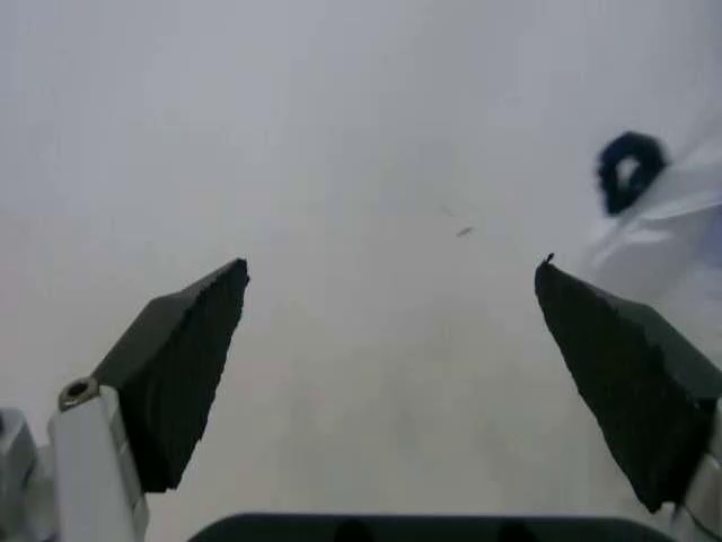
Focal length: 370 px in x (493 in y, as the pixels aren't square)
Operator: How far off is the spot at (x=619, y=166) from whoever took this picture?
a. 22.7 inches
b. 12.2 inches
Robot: b. 12.2 inches
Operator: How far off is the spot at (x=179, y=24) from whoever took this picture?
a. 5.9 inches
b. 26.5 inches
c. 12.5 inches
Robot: c. 12.5 inches
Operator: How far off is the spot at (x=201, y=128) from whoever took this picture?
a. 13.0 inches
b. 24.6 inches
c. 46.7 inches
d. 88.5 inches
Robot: a. 13.0 inches
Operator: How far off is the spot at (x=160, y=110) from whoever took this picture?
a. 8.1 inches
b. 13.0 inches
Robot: b. 13.0 inches
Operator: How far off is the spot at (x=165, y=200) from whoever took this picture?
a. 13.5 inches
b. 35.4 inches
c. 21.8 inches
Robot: a. 13.5 inches
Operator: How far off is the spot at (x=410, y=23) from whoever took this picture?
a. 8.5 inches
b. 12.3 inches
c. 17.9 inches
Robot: b. 12.3 inches
